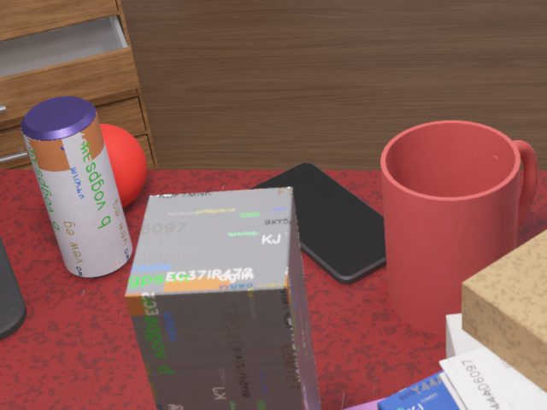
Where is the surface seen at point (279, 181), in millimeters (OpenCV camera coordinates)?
(5, -19, 799)

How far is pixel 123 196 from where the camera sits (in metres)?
0.78

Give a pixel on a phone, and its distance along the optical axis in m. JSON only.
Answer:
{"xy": [333, 224], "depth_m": 0.748}

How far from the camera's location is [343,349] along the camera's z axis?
0.66 meters

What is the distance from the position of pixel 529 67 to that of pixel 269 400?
1926 millimetres

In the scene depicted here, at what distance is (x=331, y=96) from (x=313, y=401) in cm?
176.8

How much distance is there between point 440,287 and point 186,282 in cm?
24.4

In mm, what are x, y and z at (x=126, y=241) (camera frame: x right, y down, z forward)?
(-111, 27, 741)

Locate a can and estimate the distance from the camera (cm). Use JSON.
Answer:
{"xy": [78, 185], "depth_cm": 68.5}

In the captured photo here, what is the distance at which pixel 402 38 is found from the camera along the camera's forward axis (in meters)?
2.44

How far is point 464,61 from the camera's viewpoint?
2314 millimetres

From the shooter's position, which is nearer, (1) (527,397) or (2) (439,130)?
(1) (527,397)

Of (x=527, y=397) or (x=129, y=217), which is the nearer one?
(x=527, y=397)

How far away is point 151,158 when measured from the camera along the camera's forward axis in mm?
2075

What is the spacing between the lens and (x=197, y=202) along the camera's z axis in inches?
18.86

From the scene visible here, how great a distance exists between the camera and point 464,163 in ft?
2.18

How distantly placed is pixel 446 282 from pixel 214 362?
8.66 inches

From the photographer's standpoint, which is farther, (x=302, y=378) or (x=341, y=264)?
(x=341, y=264)

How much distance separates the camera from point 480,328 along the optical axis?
439mm
